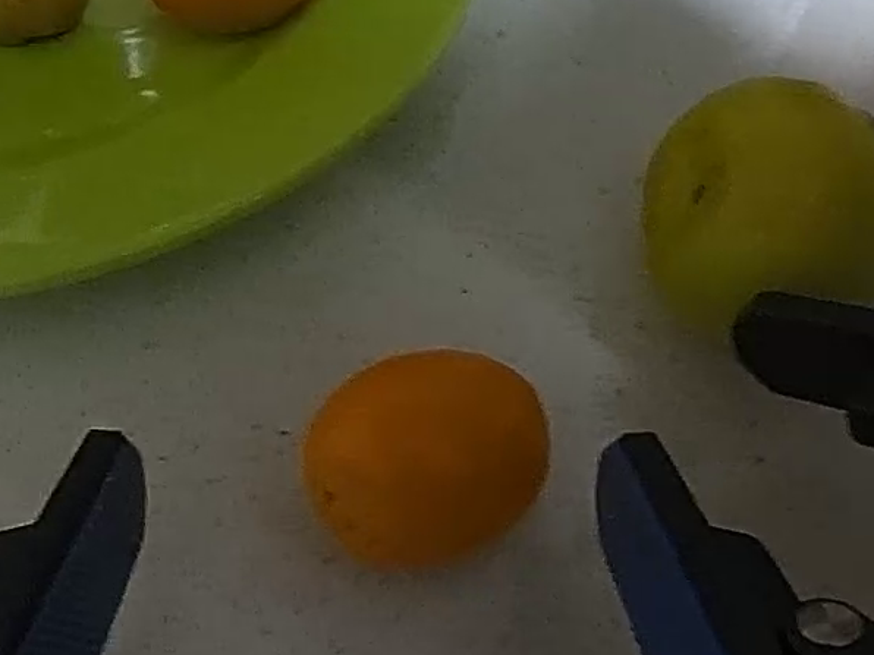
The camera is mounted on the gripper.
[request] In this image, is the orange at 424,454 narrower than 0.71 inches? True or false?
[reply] false
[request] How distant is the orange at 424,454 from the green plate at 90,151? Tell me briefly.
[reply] roughly 3.5 inches
